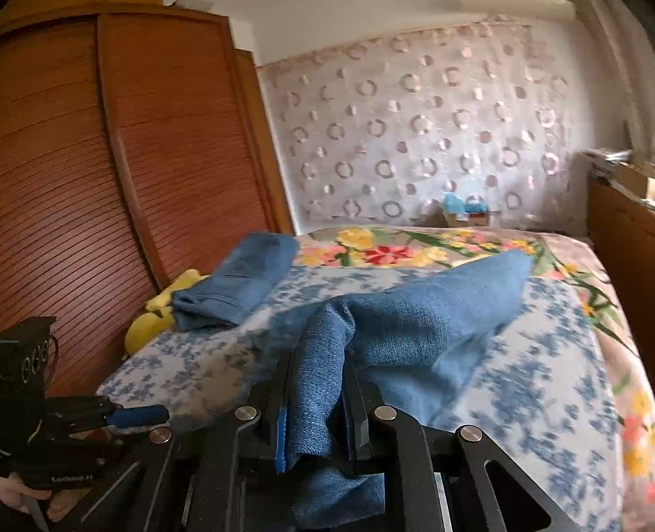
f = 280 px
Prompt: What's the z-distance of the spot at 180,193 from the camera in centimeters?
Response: 93.7

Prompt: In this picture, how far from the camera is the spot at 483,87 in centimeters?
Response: 141.8

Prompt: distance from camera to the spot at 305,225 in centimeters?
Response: 249.0

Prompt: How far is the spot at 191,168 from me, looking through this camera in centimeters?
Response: 97.5

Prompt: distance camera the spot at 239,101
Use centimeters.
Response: 116.9

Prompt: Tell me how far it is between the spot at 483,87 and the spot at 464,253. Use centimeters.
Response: 128.2

